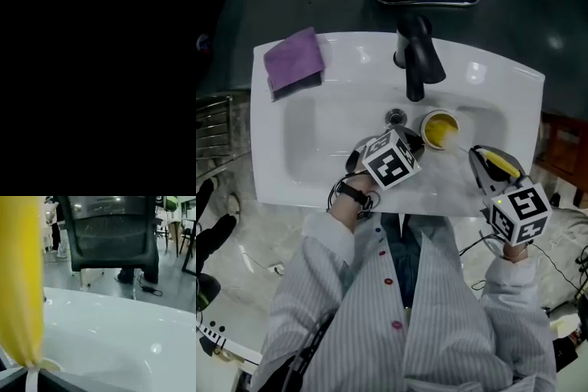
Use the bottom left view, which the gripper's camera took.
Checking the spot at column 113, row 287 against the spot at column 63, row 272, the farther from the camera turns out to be the spot at column 63, row 272.
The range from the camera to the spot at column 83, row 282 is 1.42 meters.
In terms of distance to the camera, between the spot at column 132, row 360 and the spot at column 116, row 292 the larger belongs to the spot at column 116, row 292.
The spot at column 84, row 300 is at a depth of 0.28 meters.
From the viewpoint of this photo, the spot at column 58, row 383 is 0.07 meters away.
